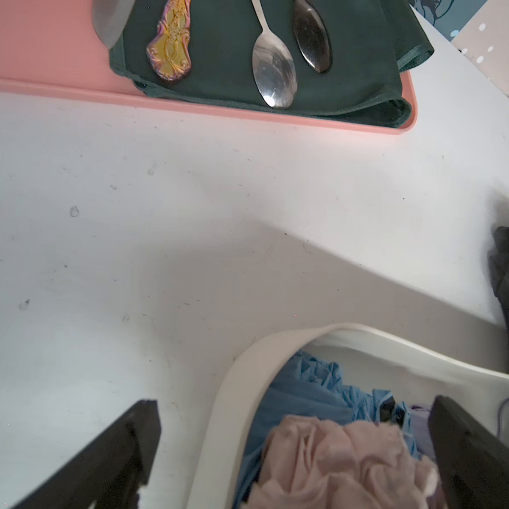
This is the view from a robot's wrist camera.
- From the gripper's perspective, how far above or below its aim is the pink tray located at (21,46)?
- up: 11.0 centimetres
- What's the left-right and up-down distance between where the gripper is pointing and the green cloth located at (381,43)?
- right: 8.0 centimetres, up: 12.8 centimetres
- What's the along-axis gap between the gripper tips and the spoon located at (273,66)?
- 18.9 centimetres
- What planar move lines the claw up with the spoon located at (273,66), no forward motion?
- left: 1.7 centimetres, up: 10.6 centimetres
- Which direction and how far sideways to align the fingertips with the pink tray?
- left: 14.6 centimetres
